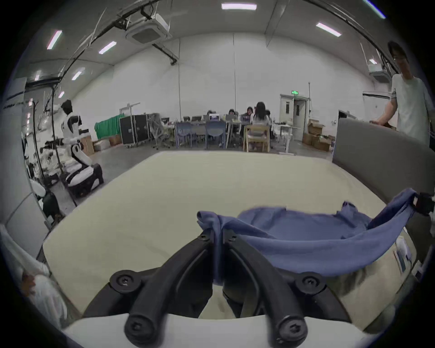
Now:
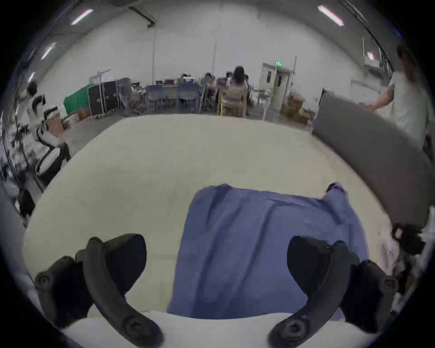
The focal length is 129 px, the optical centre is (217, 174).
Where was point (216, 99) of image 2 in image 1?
[241, 134]
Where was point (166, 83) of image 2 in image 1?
[194, 120]
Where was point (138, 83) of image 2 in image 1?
[167, 119]
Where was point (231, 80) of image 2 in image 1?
[254, 116]
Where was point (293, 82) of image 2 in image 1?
[311, 109]
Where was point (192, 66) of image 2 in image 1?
[216, 102]
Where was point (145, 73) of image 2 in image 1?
[172, 108]
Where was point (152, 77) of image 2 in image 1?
[179, 112]
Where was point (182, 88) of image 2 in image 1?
[209, 125]
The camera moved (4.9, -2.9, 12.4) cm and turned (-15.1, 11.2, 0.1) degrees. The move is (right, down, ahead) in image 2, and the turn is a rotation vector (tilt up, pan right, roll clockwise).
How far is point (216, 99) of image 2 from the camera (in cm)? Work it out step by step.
Same point in image 1: (241, 134)
Lens distortion: too large to triangulate
Depth ≈ 387.3 cm
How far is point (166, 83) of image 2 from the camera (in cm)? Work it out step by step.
Same point in image 1: (194, 120)
Lens distortion: too large to triangulate
Depth ≈ 276.4 cm
